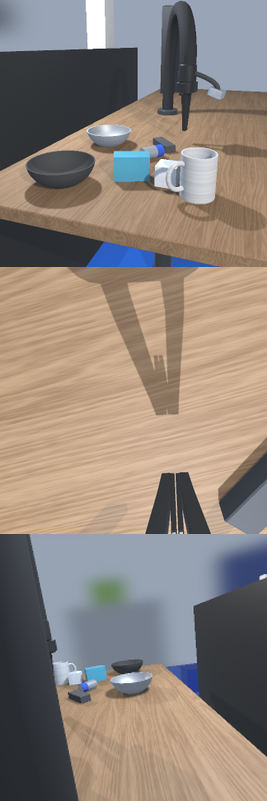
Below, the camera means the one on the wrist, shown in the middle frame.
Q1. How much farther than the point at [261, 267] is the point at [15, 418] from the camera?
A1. 5.9 centimetres

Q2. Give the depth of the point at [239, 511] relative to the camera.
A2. 15.1 centimetres

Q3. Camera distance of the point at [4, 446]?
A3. 18.8 centimetres

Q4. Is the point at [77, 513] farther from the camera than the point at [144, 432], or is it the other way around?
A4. the point at [77, 513]

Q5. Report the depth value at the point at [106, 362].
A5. 15.4 centimetres

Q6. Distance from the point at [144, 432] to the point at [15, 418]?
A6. 9.8 centimetres

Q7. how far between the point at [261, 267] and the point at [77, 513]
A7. 23.8 centimetres

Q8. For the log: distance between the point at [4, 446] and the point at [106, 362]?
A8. 10.8 centimetres

